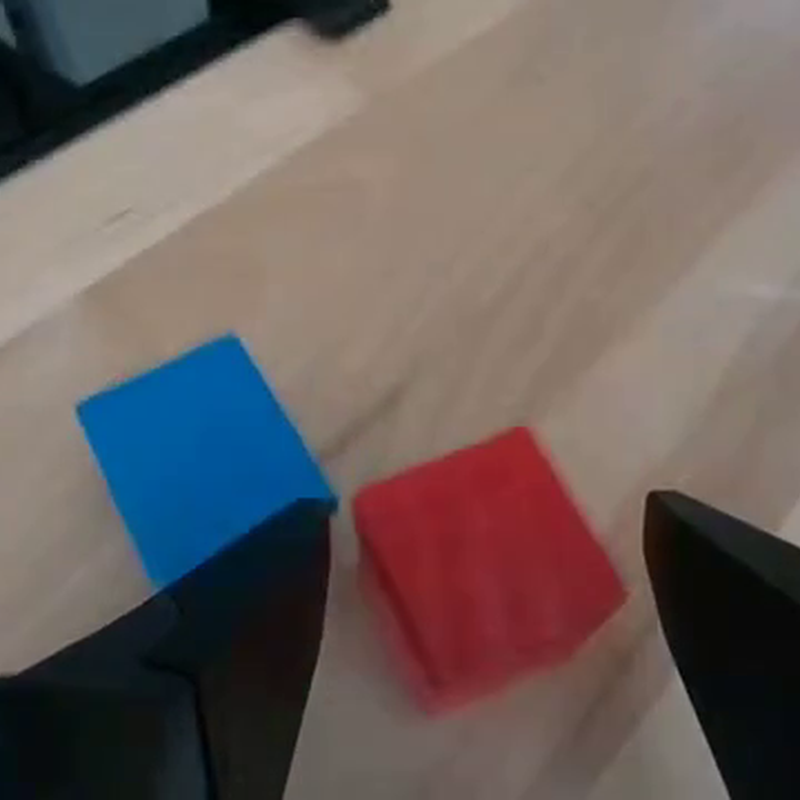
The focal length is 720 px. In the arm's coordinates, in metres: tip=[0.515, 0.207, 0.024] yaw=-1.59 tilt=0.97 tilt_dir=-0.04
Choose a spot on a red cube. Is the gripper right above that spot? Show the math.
Red cube: at (490, 554)
Where the gripper would land: (481, 526)
Error right in the image: about 0.000 m
Error up in the image: about -0.008 m
Image right, in the arm's axes = (cos(yaw), sin(yaw)) = (cos(-1.59), sin(-1.59)) = (-0.019, -1.000)
Image up, in the arm's axes = (-sin(yaw), cos(yaw)) = (1.000, -0.019)
Move = error right * image right + error up * image up = 0.000 * (-0.019, -1.000) + (-0.008) * (1.000, -0.019) = (-0.008, 0.000) m
Goal = tip + move = (0.515, 0.207) + (-0.008, 0.000) = (0.507, 0.207) m
Distance to move = sqrt((-0.008)^2 + 0.000^2) = 0.008 m
Lined up (within 0.02 m)? 0.008 < 0.02, so yes
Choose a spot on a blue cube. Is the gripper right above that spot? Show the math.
Blue cube: at (207, 454)
Where the gripper would land: (481, 526)
Error right in the image: about -0.043 m
Error up in the image: about 0.011 m
Image right, in the arm's axes = (cos(yaw), sin(yaw)) = (cos(-1.59), sin(-1.59)) = (-0.019, -1.000)
Image up, in the arm's axes = (-sin(yaw), cos(yaw)) = (1.000, -0.019)
Move = error right * image right + error up * image up = -0.043 * (-0.019, -1.000) + 0.011 * (1.000, -0.019) = (0.012, 0.043) m
Goal = tip + move = (0.515, 0.207) + (0.012, 0.043) = (0.527, 0.250) m
Distance to move = sqrt(0.012^2 + 0.043^2) = 0.045 m
Lined up (within 0.02 m)? 0.045 >= 0.02, so no
